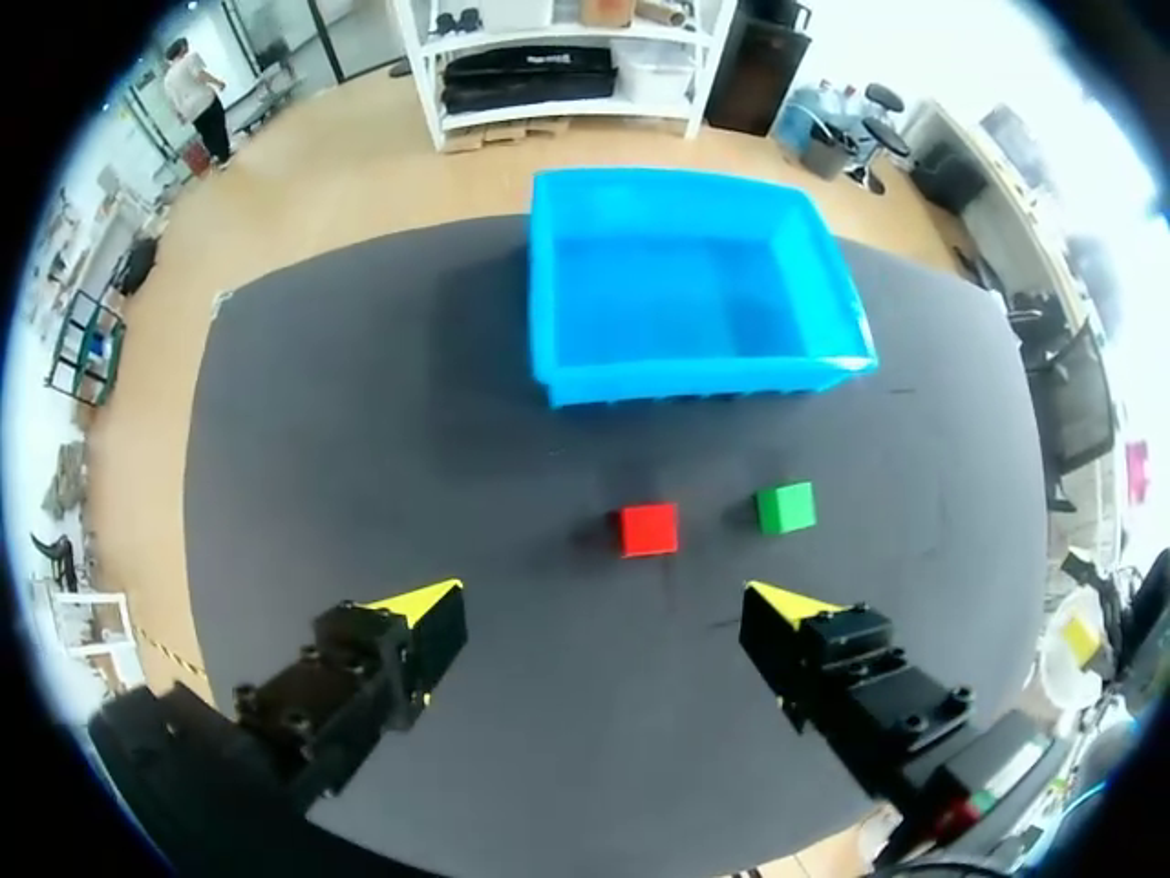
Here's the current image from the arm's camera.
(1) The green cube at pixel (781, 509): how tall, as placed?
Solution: 2.9 centimetres
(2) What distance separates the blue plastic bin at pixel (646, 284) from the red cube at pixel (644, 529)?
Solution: 18.6 centimetres
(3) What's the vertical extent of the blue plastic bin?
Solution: 7.4 centimetres
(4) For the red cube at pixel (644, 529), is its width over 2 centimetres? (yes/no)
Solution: yes
